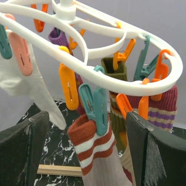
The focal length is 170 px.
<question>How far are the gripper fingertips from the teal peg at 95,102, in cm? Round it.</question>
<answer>It's 3 centimeters.</answer>
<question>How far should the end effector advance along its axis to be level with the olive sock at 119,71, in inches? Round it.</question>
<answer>Close to 4 inches.</answer>
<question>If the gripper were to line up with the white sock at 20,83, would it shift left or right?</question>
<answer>Left, that's it.</answer>
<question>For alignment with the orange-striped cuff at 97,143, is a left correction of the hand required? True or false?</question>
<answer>false</answer>
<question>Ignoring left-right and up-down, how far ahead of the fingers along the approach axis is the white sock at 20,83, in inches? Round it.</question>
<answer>I'd say 6 inches.</answer>
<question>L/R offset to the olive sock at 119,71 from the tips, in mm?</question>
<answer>It comes to 45 millimeters to the right.</answer>
